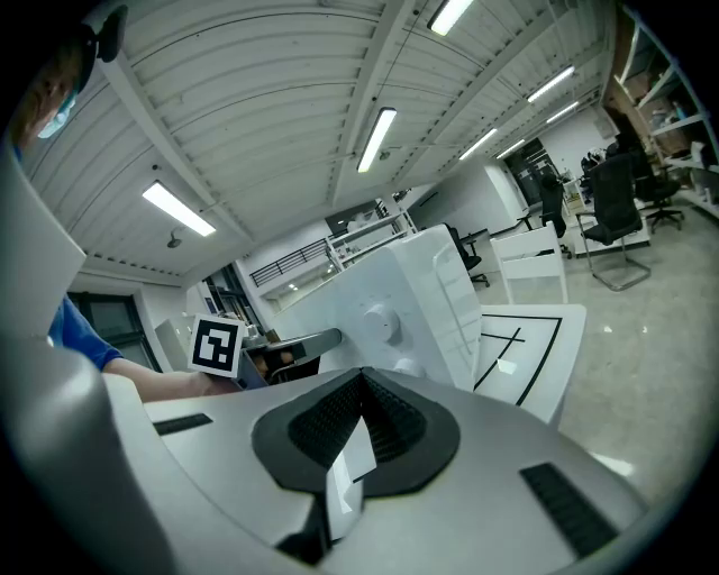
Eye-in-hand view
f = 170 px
**If you stretched a string from the round knob at 382,325 straight to point 479,225, how long would it be? A rough figure will do. Reply in plain English.**
Straight line: 6.0 meters.

**If you stretched a string from point 245,151 straight to point 252,207, how long would it be? A rough figure will do. Reply in plain English.**
Straight line: 1.1 meters.

**If you stretched a string from point 481,202 straight to point 504,332, how long would it be? A rough figure will do. Reply in plain English.**
Straight line: 5.7 meters.

**If you stretched a string from point 246,356 straight to point 238,235, how long would it be? A rough figure will do. Reply in plain English.**
Straight line: 3.6 meters.

**Is it more than 4 meters from the camera to point 238,235? Yes or no?**
no

